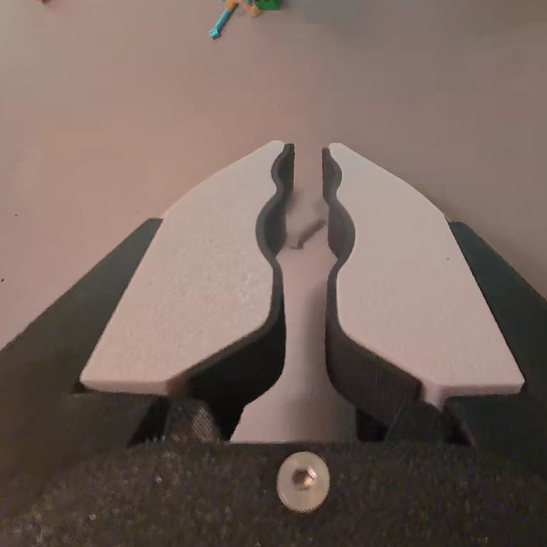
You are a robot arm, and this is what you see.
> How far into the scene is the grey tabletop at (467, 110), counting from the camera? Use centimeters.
15.2 centimeters
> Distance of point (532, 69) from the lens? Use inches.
5.7 inches
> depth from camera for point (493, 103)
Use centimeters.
14.8 centimeters
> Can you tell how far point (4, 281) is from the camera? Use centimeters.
22.7 centimeters
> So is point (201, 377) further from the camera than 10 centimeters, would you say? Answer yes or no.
no
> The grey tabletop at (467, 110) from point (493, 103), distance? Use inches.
0.4 inches
